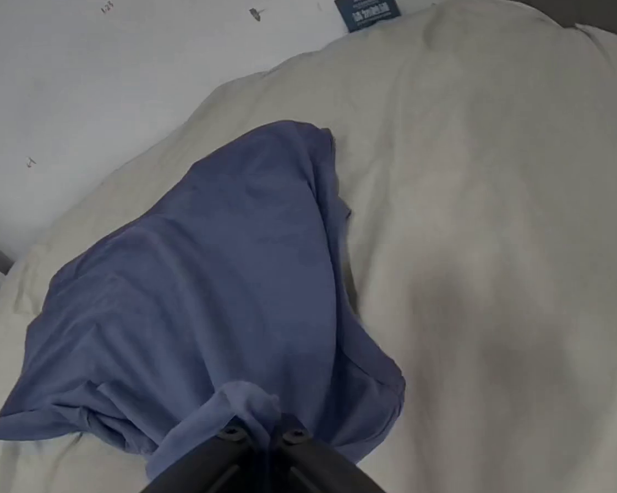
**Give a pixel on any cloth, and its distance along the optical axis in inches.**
<190, 291>, 9.0 in

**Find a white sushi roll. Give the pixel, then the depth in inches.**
No white sushi roll in view, so I can't say.

